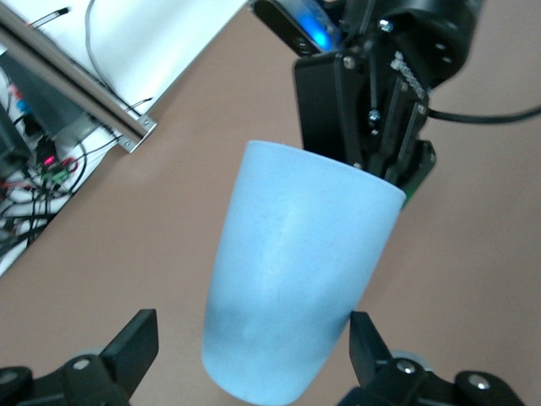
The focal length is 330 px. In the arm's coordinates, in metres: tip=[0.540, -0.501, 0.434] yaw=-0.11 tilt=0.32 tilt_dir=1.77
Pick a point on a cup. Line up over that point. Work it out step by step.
Cup: at (310, 219)
Spot straight below the gripper: (252, 330)
Offset right in the picture ≈ 0.031 m
Offset up in the picture ≈ 0.048 m
Picture right, in the arm's axes = (cos(yaw), sin(yaw)) = (cos(-0.11), sin(-0.11)) = (0.994, -0.110)
Picture up, in the arm's axes = (-sin(yaw), cos(yaw)) = (0.110, 0.994)
Move = offset right × picture right + offset up × picture up = 0.031 × (0.994, -0.110) + 0.048 × (0.110, 0.994) = (0.036, 0.044) m
New position = tip + move = (0.540, -0.501) + (0.036, 0.044) = (0.576, -0.457) m
Length of the move = √(0.036² + 0.044²) = 0.057 m
Already lined up (within 0.02 m)? 0.057 ≥ 0.02, so no
